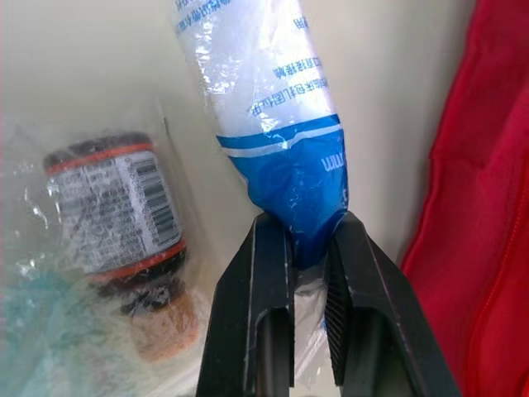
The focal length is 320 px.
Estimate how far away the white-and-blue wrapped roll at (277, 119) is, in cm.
7.9
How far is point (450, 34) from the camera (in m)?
0.106
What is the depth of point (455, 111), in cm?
10.4
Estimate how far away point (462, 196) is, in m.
0.105
